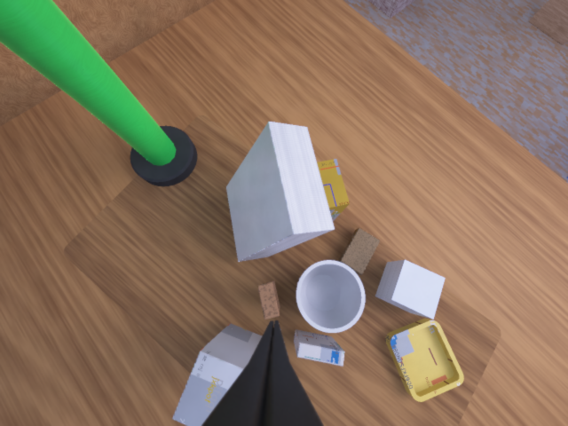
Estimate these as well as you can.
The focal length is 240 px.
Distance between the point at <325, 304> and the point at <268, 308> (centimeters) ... 10.7
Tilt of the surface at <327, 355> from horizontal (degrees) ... 0
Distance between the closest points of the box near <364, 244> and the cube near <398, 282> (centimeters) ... 2.6
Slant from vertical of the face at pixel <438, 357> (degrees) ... 90
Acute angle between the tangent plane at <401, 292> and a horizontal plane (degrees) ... 0
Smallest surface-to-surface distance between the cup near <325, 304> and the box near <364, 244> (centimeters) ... 1.2
